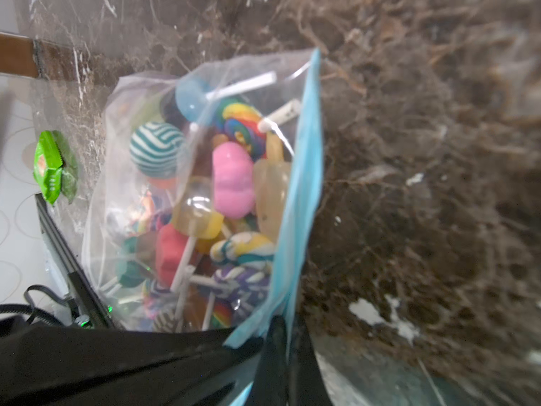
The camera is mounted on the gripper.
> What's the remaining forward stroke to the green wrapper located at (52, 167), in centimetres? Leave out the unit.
20
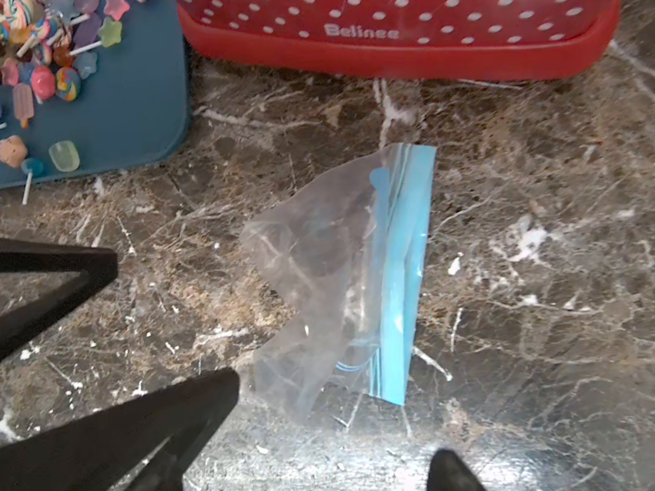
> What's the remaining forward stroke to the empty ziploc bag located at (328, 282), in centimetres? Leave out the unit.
19
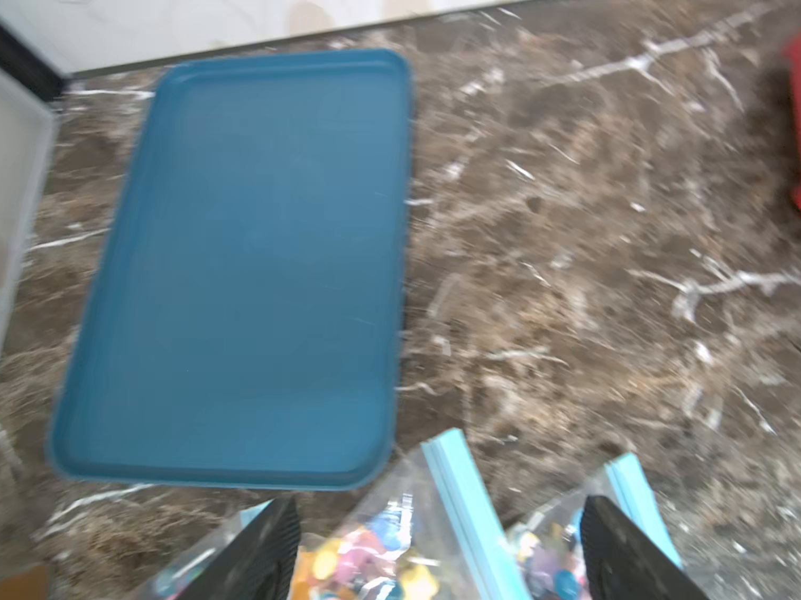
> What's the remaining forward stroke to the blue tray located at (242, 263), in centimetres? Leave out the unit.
24
